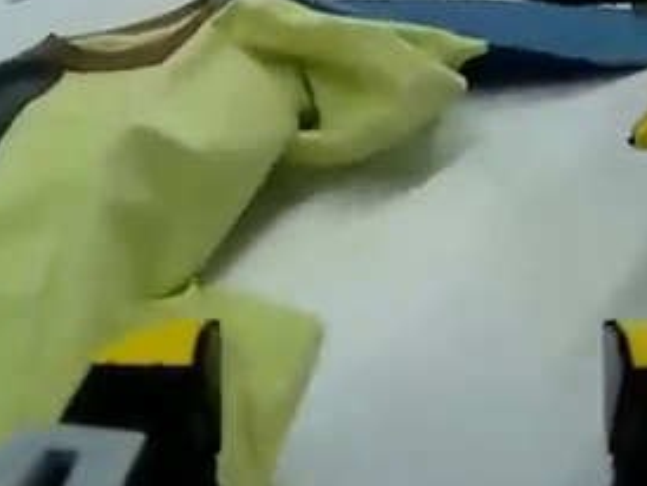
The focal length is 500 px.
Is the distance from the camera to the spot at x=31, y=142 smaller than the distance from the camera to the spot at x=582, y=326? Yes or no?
no
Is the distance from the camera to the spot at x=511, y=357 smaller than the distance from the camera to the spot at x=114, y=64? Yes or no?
yes
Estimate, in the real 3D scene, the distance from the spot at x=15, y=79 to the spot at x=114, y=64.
Going straight from the spot at x=15, y=79 to the spot at x=114, y=64 covers 6.8 centimeters.
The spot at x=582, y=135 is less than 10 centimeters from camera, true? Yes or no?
no
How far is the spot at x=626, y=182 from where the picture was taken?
The spot at x=626, y=182 lies at roughly 24.2 centimeters from the camera.
